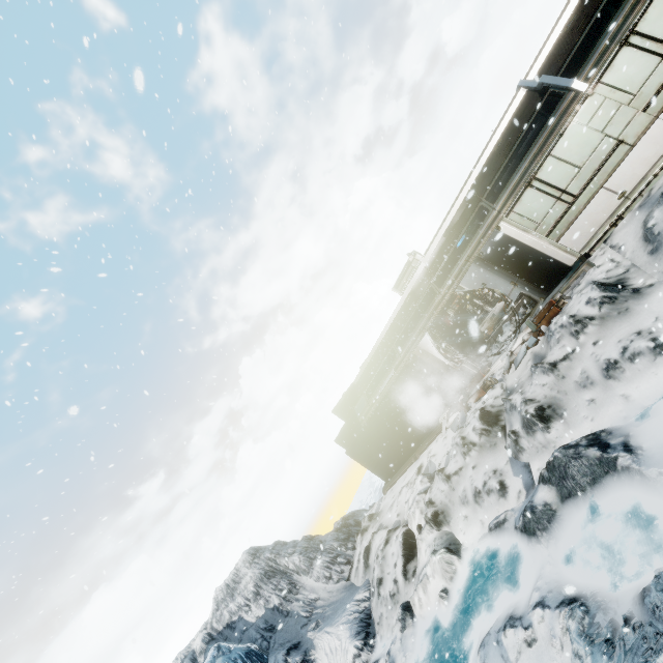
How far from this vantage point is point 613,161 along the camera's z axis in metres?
9.37

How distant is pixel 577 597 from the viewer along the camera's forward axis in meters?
5.36

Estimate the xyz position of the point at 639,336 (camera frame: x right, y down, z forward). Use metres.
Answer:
(6.48, 0.10, 6.97)

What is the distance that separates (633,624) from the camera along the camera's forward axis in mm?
4383

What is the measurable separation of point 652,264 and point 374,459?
47.4 ft

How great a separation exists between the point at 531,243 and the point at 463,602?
35.3ft

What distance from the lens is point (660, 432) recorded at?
588 centimetres

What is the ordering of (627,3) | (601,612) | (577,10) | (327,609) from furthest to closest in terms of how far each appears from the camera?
(327,609) → (577,10) → (627,3) → (601,612)

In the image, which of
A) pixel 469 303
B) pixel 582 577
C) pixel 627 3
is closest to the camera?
pixel 582 577

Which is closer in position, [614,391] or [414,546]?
[614,391]

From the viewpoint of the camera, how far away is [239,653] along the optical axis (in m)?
14.2

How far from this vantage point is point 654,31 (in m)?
8.14

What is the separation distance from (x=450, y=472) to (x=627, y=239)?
8.51 m

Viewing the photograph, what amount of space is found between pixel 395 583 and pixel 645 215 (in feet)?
43.4

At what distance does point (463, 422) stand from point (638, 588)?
793 centimetres

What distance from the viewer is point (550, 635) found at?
5.37m

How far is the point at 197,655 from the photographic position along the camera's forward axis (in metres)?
16.1

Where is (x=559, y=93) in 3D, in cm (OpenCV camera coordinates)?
(725, -754, 1052)

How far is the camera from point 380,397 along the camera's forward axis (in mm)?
16719

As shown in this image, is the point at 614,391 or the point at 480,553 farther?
the point at 480,553

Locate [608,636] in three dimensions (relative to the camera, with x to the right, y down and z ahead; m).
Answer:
(3.83, 4.22, 4.58)

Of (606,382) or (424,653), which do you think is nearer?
(606,382)

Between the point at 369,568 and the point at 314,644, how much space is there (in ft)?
11.3
